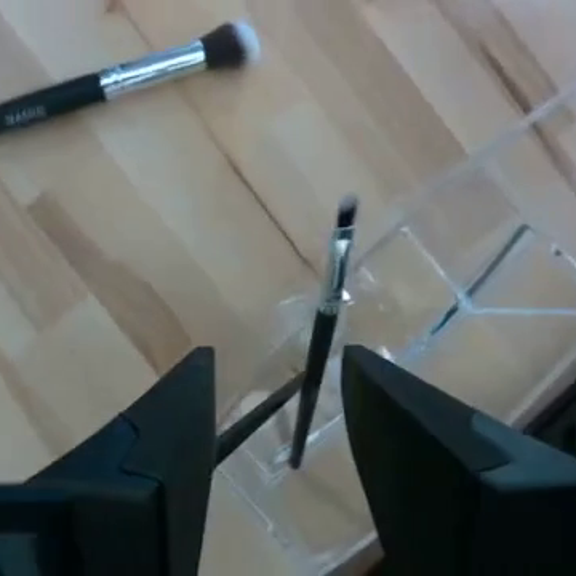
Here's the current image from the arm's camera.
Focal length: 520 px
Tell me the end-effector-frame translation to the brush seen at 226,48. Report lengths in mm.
16 mm to the left, 72 mm up, 152 mm forward
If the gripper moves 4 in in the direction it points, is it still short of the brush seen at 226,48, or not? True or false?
true
